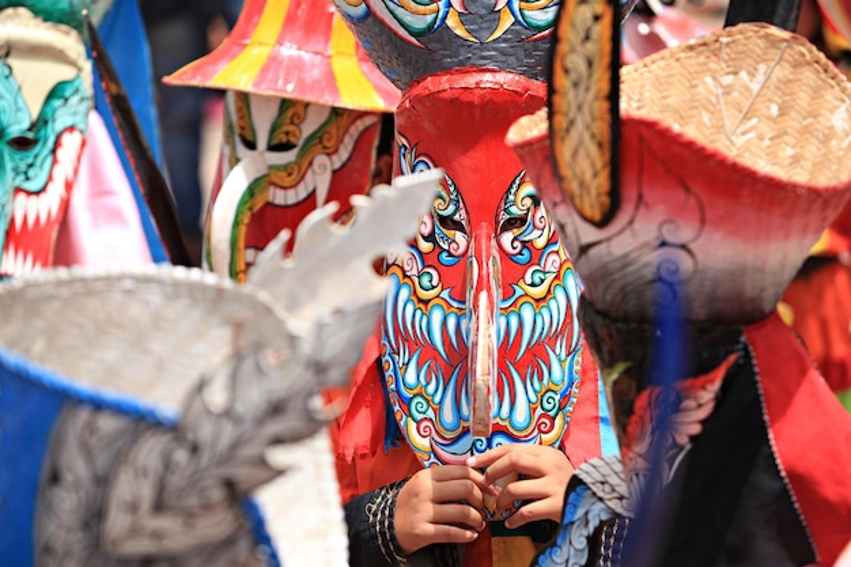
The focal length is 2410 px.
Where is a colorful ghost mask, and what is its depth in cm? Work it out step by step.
Location: (283, 170)
Edges: (208, 259), (347, 109)
Apparent span = sqrt((347 - 208)^2 + (259 - 109)^2) = 205 px
Real span: about 31.0 cm
Distance = focal length * real span / apparent span = 2410 * 31.0 / 205 = 364.4 cm
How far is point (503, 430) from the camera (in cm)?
291.3
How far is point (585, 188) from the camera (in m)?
2.38
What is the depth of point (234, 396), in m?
2.08
